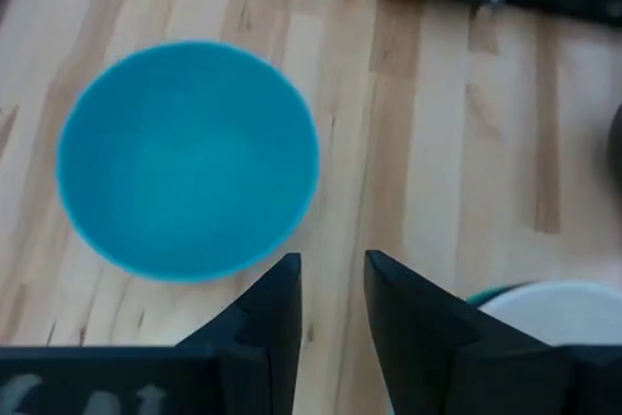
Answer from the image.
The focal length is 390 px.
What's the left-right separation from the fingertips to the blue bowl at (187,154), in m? I'd say 0.091 m to the left.
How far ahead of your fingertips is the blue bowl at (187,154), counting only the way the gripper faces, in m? Estimated 0.190 m.
